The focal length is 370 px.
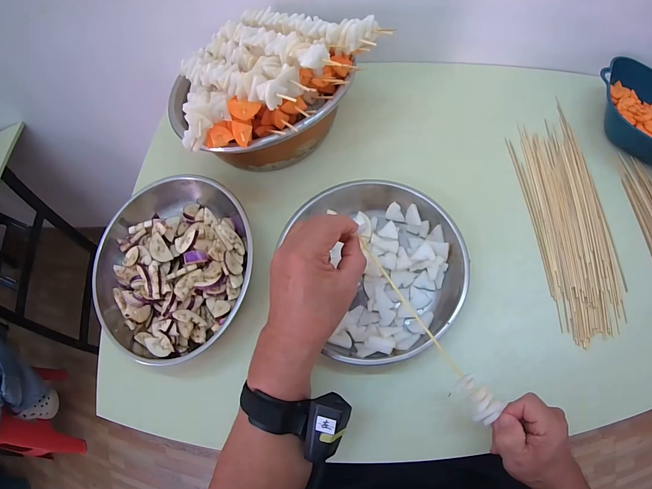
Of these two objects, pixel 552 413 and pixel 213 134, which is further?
pixel 213 134

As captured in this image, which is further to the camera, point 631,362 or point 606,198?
point 606,198

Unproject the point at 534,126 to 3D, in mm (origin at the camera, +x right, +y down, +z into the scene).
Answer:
(314, -179, 470)

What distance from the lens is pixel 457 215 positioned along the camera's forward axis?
435mm

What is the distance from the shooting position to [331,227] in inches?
12.11

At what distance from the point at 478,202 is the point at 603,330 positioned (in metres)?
0.235

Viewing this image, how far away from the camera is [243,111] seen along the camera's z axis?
361 mm

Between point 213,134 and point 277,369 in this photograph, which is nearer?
point 277,369

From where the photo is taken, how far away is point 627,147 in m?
0.413

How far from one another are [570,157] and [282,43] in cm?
42.9

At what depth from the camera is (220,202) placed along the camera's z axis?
493 mm

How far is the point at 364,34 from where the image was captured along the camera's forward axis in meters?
0.378

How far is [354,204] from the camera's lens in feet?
1.492

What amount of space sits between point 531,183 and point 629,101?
0.273 metres

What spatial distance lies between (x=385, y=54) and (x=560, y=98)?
30.8 centimetres

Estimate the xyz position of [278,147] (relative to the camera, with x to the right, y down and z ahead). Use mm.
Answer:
(-63, -121, 452)

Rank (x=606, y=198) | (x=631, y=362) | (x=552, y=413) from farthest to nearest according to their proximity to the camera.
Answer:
(x=606, y=198)
(x=631, y=362)
(x=552, y=413)

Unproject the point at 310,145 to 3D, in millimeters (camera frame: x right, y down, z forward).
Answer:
(-22, -129, 471)

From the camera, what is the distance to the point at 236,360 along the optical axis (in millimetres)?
434

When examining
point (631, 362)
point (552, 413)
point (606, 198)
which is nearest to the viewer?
point (552, 413)

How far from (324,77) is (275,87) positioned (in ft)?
0.306

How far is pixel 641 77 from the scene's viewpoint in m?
0.404

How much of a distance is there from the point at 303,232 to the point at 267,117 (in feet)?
0.580
